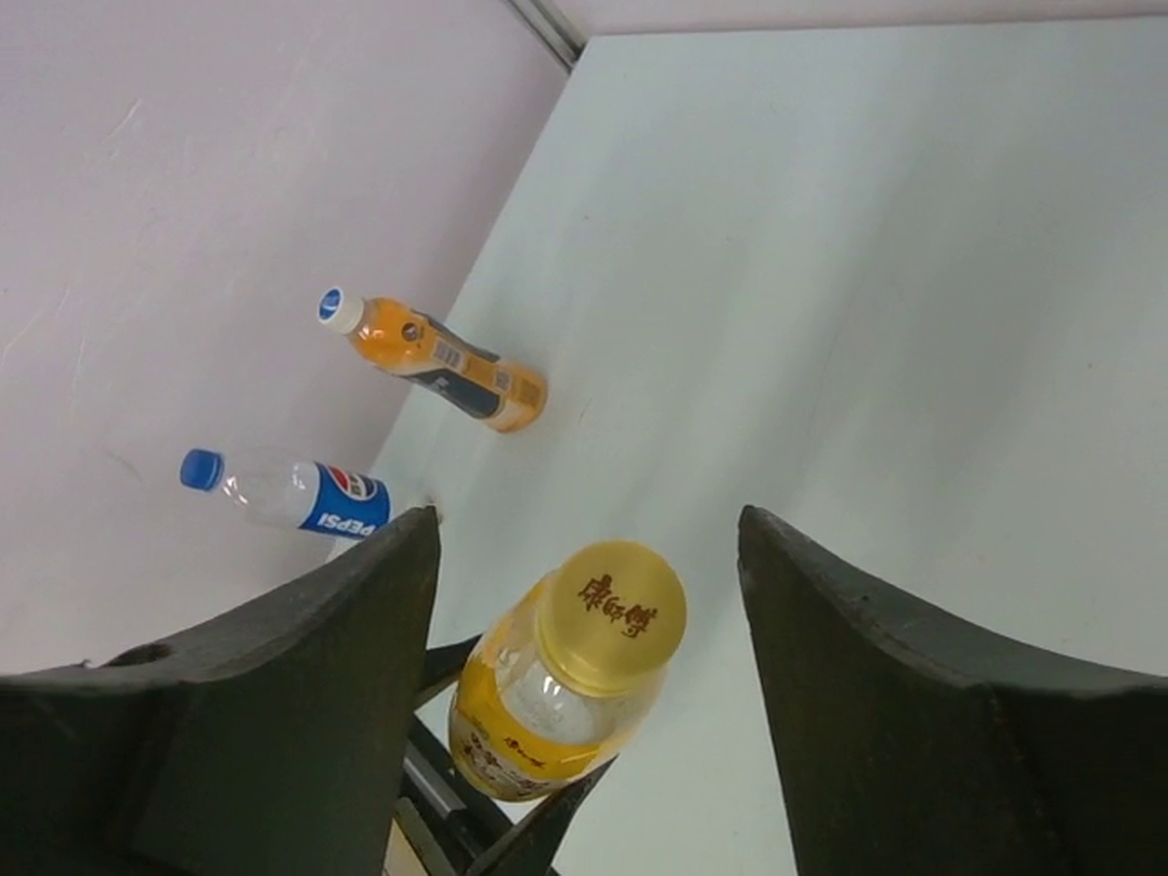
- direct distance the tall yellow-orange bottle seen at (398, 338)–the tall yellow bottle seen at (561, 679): 42.3 cm.
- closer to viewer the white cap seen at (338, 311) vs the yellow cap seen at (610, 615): The yellow cap.
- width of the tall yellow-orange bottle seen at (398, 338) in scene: 4.8 cm.
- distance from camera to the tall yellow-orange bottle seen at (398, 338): 53.6 cm.
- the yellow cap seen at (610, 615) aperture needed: 3.4 cm.
